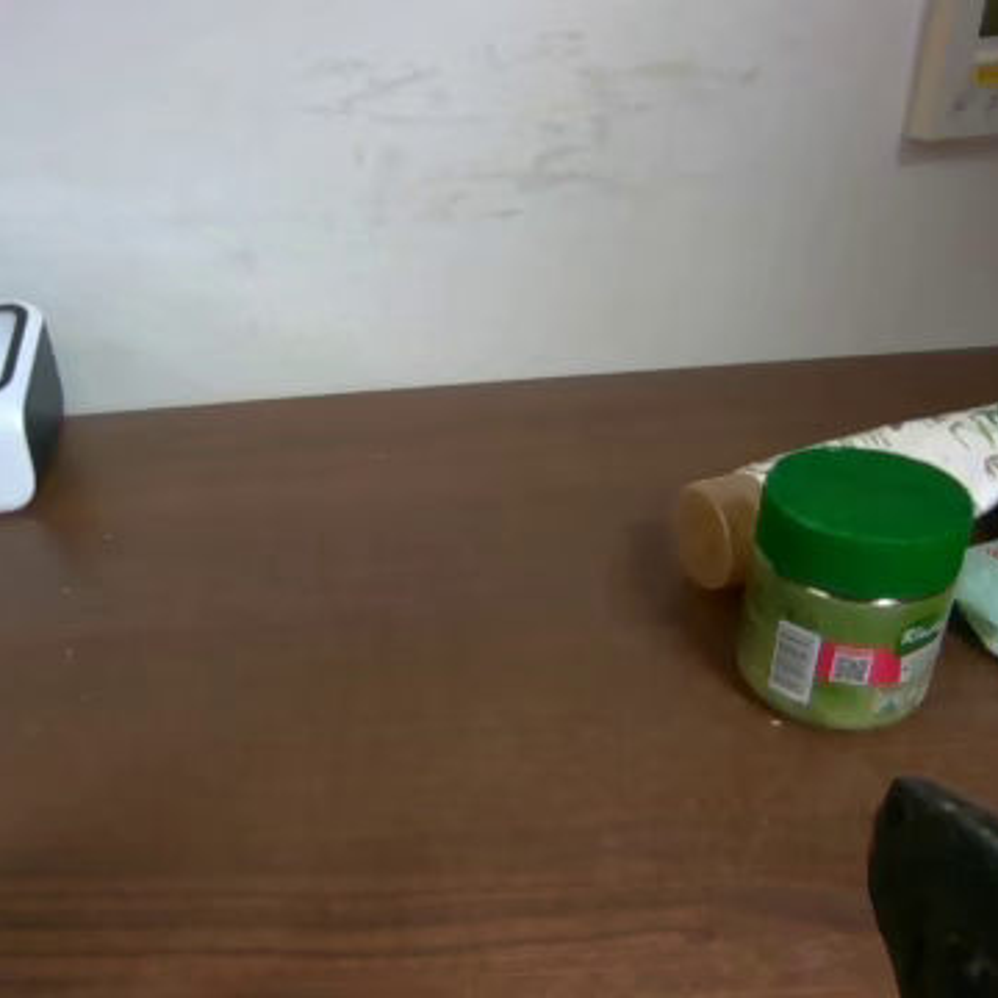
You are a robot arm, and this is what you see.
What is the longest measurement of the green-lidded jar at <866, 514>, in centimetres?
10.0 centimetres
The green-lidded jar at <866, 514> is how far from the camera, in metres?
0.295 metres
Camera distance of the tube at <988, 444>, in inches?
16.1 inches
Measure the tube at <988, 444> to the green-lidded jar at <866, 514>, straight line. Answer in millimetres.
165 millimetres
